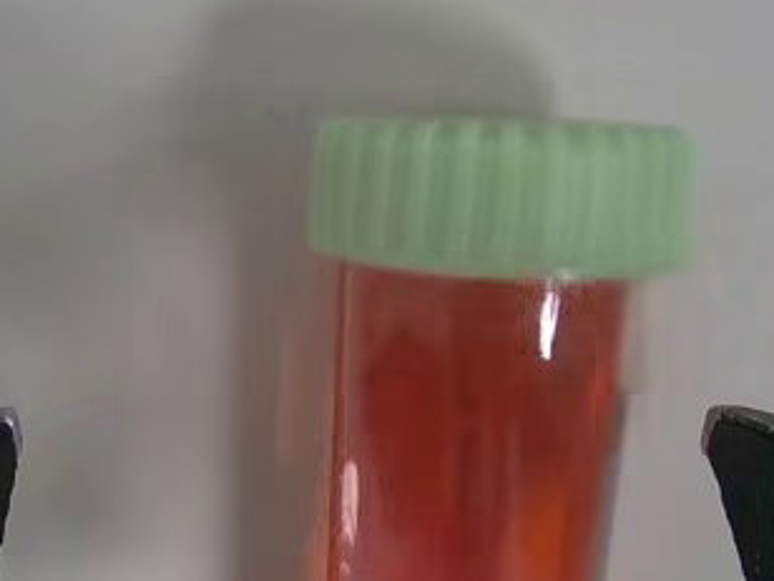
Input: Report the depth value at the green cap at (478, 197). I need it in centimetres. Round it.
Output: 9
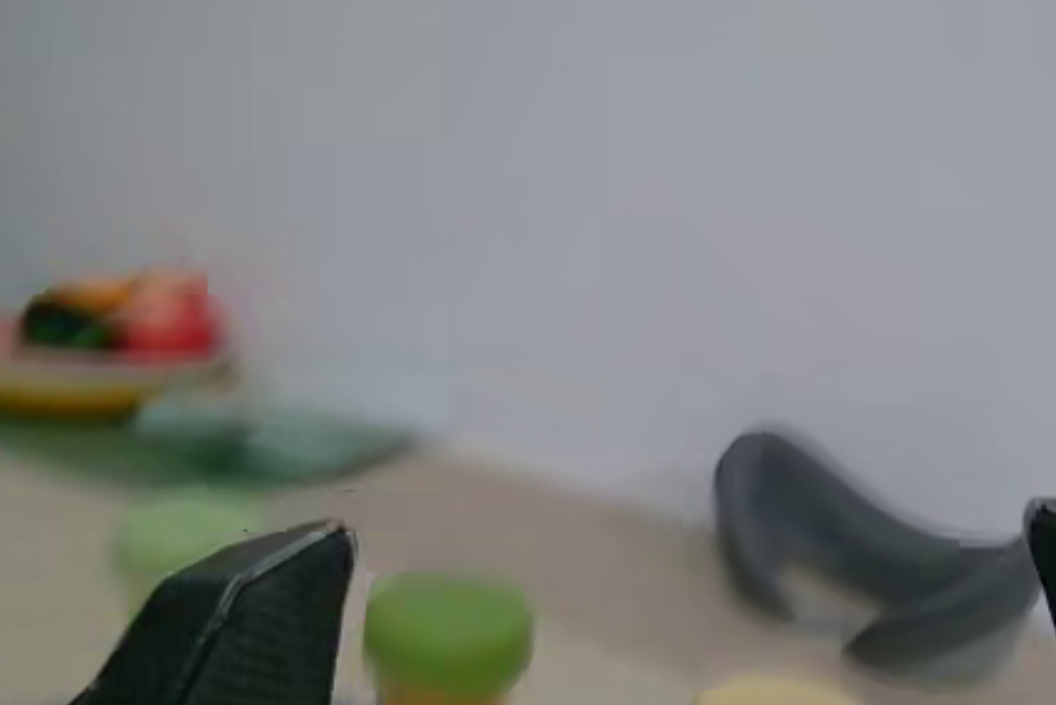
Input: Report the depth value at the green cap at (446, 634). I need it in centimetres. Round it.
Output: 19
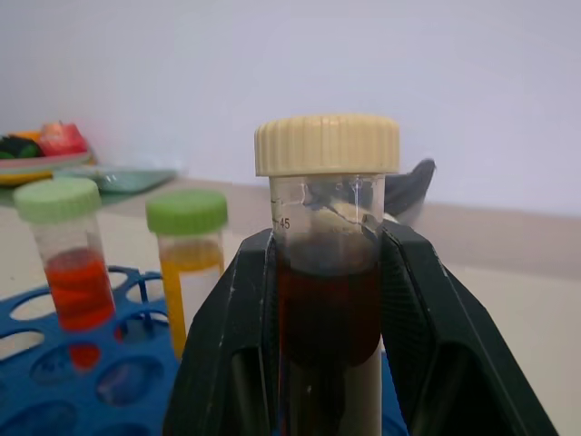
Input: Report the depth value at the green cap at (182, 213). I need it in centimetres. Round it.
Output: 14
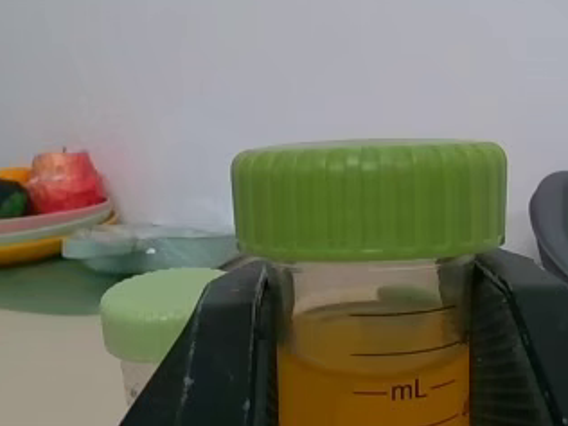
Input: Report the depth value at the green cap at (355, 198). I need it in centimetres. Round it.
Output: 8
